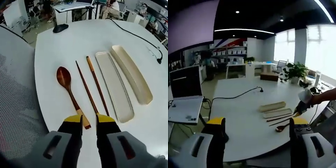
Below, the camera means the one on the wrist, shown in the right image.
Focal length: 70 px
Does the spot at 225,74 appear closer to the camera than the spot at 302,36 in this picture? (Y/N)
N
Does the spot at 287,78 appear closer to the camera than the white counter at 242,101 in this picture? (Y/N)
N
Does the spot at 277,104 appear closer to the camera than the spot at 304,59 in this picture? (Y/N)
Y
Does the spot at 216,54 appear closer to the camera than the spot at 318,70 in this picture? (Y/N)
N
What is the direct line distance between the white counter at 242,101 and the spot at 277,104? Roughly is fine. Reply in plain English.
Approximately 1 foot.
